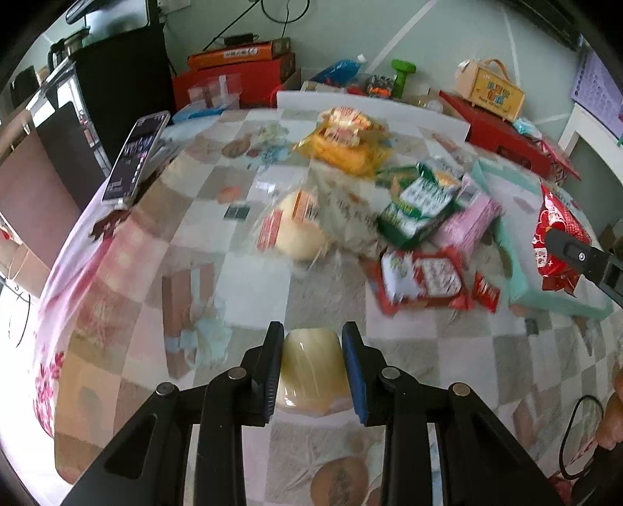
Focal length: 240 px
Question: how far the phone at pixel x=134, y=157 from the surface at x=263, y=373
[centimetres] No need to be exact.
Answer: Roughly 36 cm in a straight line.

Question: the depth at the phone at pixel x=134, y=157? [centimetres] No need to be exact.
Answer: About 26 cm from the camera.

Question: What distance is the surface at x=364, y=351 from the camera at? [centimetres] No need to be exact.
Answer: Roughly 9 cm.

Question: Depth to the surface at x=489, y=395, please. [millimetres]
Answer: 139 mm, roughly.

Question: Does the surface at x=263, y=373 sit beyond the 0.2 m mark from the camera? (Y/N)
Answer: N

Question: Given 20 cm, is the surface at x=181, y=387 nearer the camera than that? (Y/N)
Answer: Y

